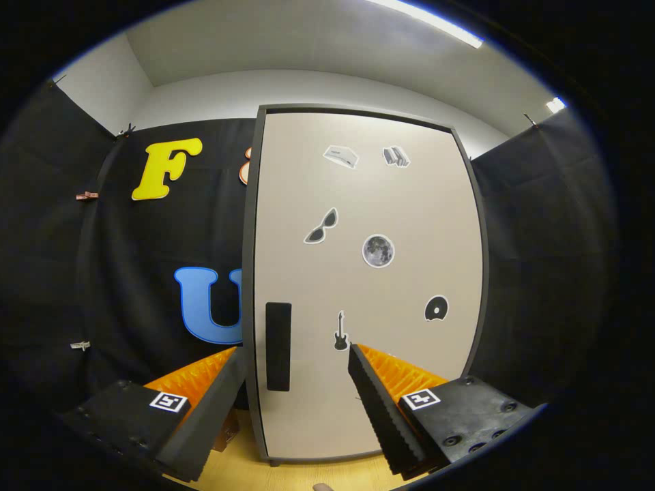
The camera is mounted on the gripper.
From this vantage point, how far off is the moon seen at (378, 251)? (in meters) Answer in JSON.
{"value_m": 0.285}
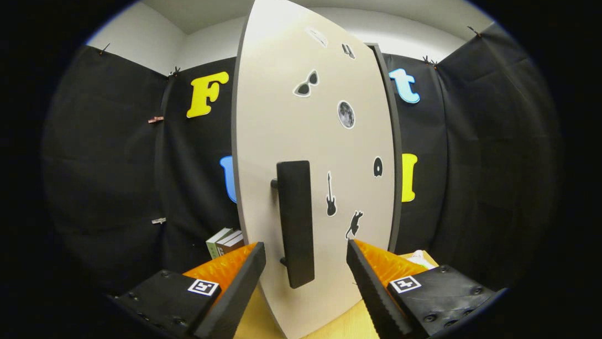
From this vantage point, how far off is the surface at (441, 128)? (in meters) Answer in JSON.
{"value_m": 0.847}
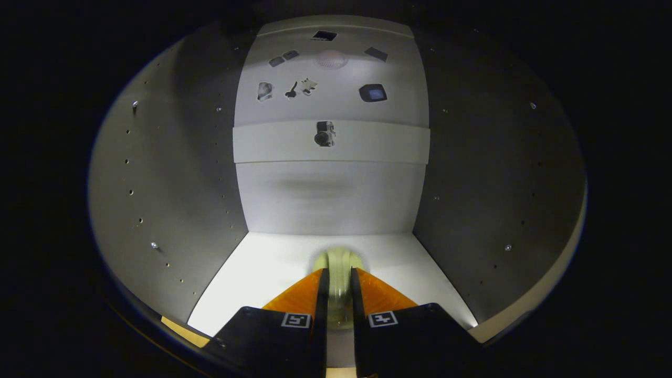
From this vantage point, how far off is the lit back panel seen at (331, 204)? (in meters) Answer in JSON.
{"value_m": 0.300}
